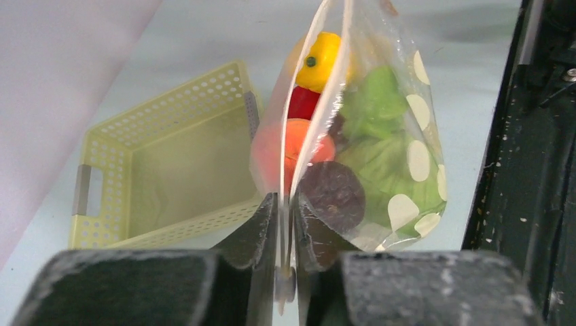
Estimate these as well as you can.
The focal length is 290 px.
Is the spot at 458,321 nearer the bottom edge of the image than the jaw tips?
Yes.
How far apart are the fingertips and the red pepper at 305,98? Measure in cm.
Roughly 9.1 centimeters.
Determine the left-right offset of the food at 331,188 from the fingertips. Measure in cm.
Right by 2.6 centimeters.
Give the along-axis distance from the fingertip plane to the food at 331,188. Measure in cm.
Roughly 1.9 centimeters.
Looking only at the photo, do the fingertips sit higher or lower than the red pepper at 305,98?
Lower.
